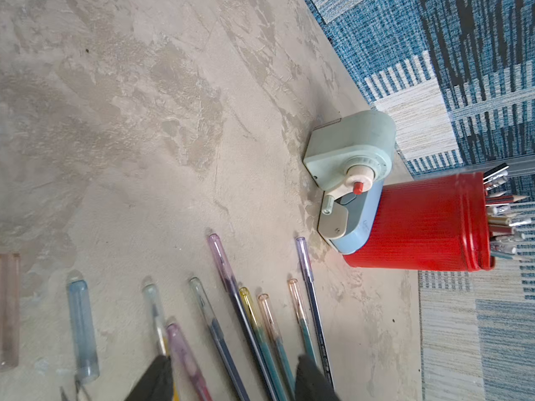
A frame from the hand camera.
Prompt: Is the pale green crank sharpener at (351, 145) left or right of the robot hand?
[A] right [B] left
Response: [A] right

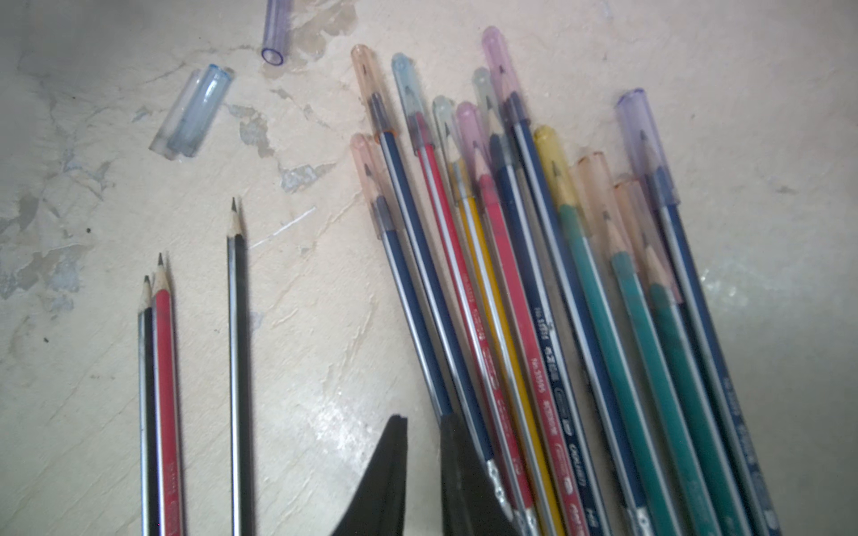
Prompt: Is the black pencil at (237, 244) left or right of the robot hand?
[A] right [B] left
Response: [B] left

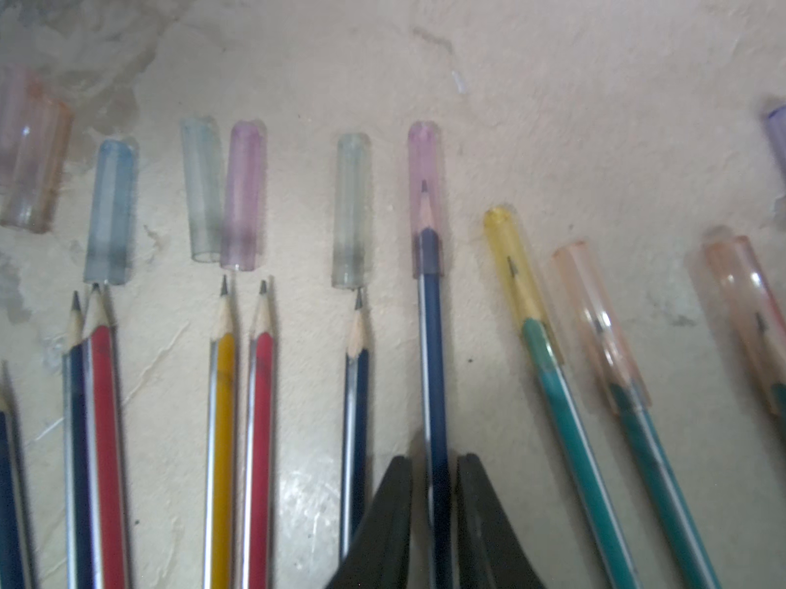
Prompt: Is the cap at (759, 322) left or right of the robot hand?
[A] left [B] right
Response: [B] right

